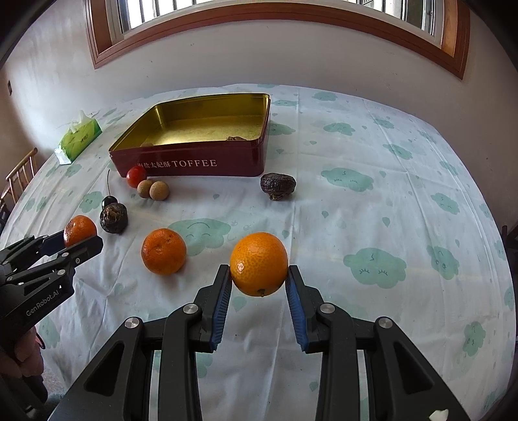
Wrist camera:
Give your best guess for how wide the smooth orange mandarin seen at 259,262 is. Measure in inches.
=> I'd estimate 1.3 in.
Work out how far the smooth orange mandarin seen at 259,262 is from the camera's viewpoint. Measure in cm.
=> 10.4 cm from the camera.
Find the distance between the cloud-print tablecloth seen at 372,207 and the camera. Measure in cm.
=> Roughly 20.9 cm.
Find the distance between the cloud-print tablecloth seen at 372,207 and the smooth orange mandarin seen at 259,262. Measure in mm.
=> Close to 175 mm.
